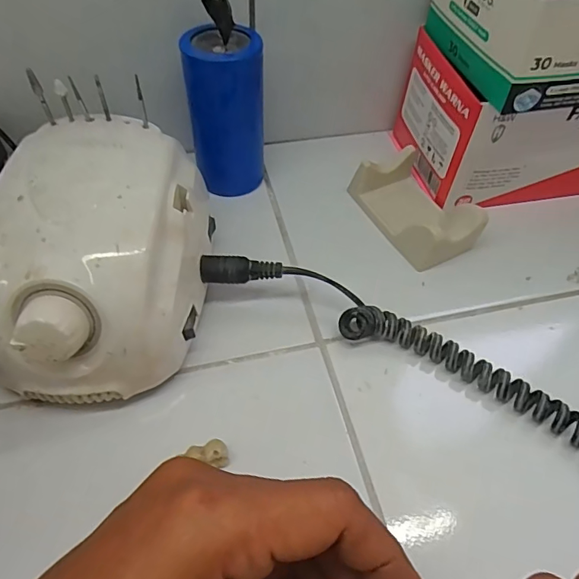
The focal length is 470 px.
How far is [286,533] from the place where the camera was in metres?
0.147

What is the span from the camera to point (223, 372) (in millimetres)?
263

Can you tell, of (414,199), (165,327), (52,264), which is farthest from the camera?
(414,199)

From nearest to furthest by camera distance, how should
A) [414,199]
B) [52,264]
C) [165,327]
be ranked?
[52,264]
[165,327]
[414,199]

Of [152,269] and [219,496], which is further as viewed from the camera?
[152,269]

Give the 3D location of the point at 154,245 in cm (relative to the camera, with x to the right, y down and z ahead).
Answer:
(-6.5, -2.1, 22.7)

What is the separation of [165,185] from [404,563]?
197 millimetres

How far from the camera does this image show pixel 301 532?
0.489ft

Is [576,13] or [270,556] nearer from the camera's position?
[270,556]

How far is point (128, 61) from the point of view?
39.4cm

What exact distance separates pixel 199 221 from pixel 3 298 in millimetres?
110

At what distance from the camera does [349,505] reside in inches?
6.26

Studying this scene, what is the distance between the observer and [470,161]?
30.9cm

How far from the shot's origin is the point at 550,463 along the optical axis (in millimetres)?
239

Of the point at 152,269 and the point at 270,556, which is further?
the point at 152,269

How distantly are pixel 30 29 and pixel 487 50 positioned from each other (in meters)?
0.300

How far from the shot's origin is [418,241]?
300 millimetres

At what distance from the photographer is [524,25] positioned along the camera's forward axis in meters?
0.239

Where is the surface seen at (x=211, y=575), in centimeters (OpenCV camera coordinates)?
(-2.3, 8.3, 13.7)

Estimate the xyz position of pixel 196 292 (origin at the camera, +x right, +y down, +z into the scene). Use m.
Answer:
(-0.051, 0.002, 0.260)

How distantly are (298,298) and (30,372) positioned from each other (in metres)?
0.150

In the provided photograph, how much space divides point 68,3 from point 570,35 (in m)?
0.327

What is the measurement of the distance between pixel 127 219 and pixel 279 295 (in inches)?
4.27
